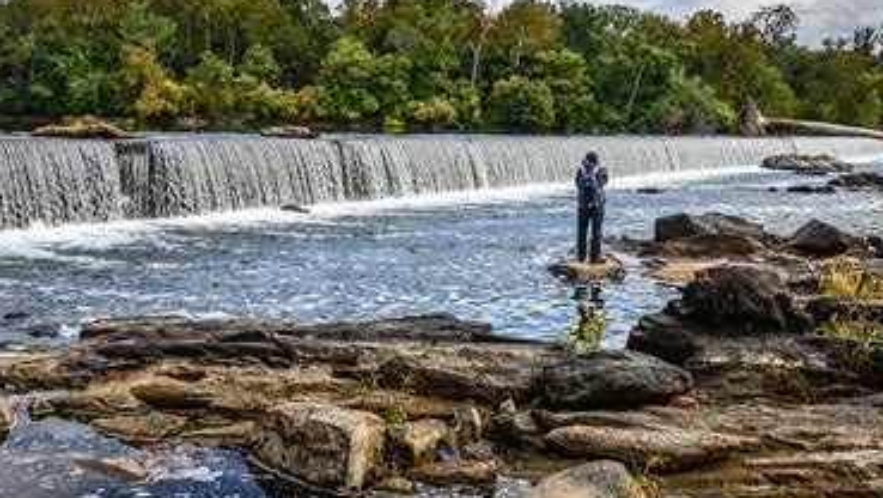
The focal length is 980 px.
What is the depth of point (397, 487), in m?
7.430
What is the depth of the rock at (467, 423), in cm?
855.1
